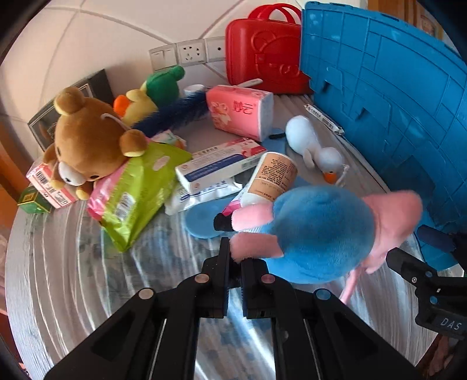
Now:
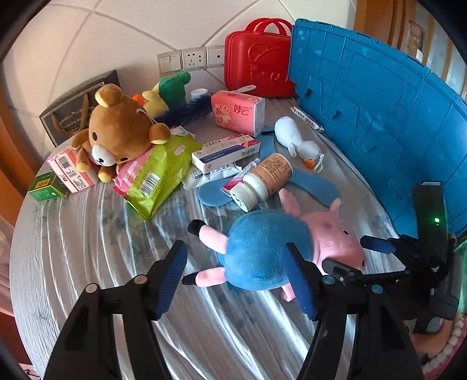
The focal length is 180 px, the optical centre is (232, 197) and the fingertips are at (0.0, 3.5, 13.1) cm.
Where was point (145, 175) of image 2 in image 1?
[119, 197]
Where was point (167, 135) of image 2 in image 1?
[143, 145]
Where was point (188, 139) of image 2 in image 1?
[175, 147]
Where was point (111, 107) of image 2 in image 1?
[71, 116]
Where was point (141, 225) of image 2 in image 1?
[119, 256]
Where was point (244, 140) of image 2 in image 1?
[246, 147]
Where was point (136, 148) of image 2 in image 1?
[105, 164]
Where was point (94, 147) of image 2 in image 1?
[60, 164]
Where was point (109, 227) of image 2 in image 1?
[87, 254]
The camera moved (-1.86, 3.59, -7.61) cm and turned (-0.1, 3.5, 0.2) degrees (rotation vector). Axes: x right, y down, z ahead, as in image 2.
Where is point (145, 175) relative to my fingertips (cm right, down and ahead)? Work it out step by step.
Match in image 1: (119, 197)
Lens distortion: too large to triangulate
Depth ≈ 27.3 cm
Right of the camera ≈ -14.4 cm
Down from the camera ≈ -3.6 cm
Offset = (right, down, depth) − fingertips = (-14.4, -3.6, 27.3) − (0.0, 3.5, 13.1) = (-14.4, -7.1, 14.2) cm
Between the fingers? no
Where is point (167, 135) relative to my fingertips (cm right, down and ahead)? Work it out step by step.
Match in image 1: (143, 145)
Lens distortion: too large to triangulate
Depth ≈ 26.4 cm
Right of the camera ≈ -10.4 cm
Down from the camera ≈ -9.9 cm
Offset = (right, down, depth) − fingertips = (-10.4, -9.9, 26.4) − (0.0, 3.5, 13.1) = (-10.4, -13.4, 13.3) cm
Between the fingers? no
